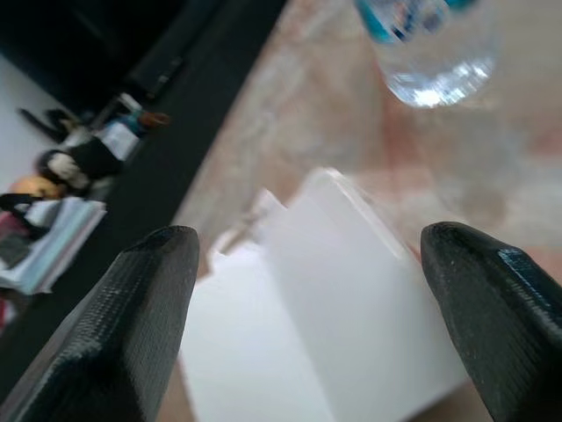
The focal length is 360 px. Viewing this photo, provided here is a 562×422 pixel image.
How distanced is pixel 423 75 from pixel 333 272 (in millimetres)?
109

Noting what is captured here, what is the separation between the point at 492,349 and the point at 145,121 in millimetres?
1006

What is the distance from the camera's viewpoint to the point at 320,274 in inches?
5.49

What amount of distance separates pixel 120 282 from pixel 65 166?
1190mm

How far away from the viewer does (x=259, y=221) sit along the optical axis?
17.7 cm

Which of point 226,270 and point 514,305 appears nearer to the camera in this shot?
point 514,305

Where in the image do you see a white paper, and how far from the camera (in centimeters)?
(325,308), 13.4 centimeters

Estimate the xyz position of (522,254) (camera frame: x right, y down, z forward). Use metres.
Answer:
(0.048, 0.009, 0.072)

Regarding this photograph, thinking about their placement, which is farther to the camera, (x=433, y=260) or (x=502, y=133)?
(x=502, y=133)

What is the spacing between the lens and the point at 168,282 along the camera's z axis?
0.251 ft

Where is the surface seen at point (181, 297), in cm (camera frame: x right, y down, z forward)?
(-2.6, 2.2, 8.9)

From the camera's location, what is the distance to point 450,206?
0.507 ft

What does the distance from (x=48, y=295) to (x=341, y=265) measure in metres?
0.854

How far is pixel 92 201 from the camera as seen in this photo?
0.830m

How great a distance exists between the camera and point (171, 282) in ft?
0.262

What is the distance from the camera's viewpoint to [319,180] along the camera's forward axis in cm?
15.6

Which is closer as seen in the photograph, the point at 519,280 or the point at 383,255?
the point at 519,280

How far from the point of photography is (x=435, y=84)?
0.177m
